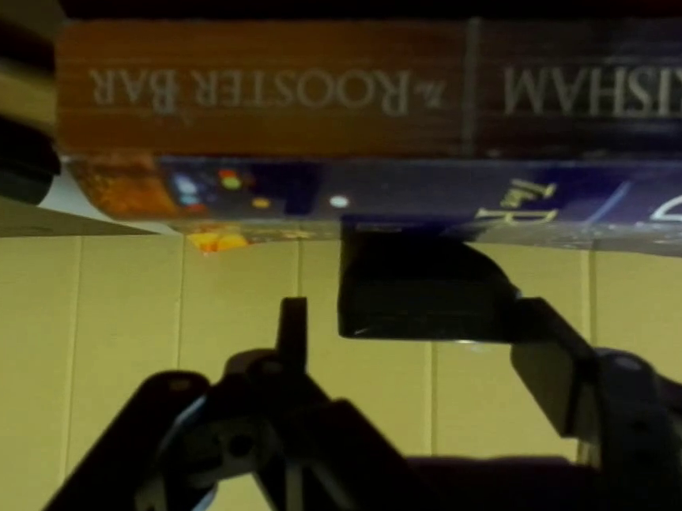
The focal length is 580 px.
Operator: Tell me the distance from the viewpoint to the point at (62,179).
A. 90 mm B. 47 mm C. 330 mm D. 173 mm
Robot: D.
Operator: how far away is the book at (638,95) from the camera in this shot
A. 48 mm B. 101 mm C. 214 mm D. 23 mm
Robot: B.
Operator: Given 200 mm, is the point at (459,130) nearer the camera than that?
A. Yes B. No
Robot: A.
